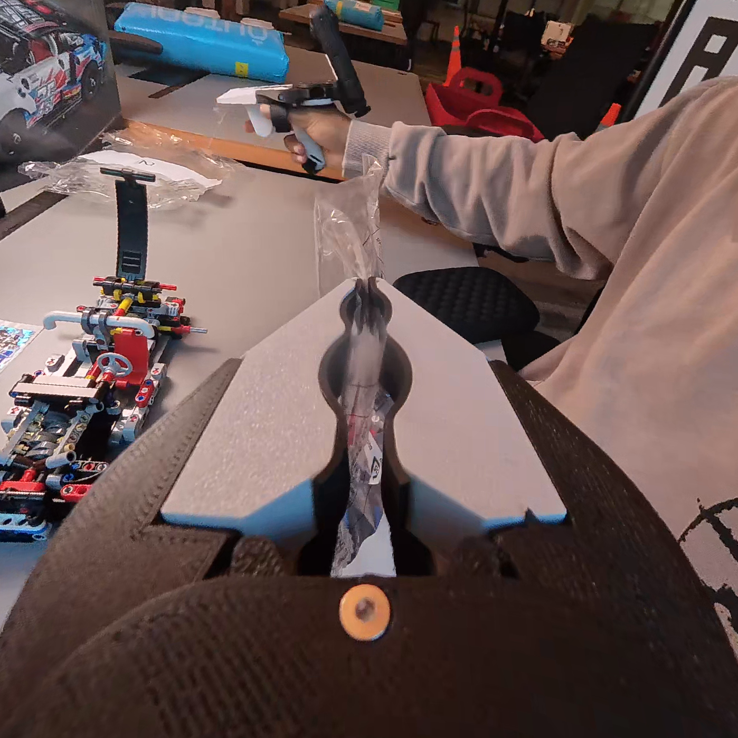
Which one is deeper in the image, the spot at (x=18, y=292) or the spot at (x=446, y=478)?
spot at (x=18, y=292)
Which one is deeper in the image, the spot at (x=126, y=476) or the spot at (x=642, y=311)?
spot at (x=642, y=311)
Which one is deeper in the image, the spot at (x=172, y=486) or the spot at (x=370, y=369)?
spot at (x=370, y=369)
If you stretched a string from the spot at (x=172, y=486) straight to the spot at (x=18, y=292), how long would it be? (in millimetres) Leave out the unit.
475
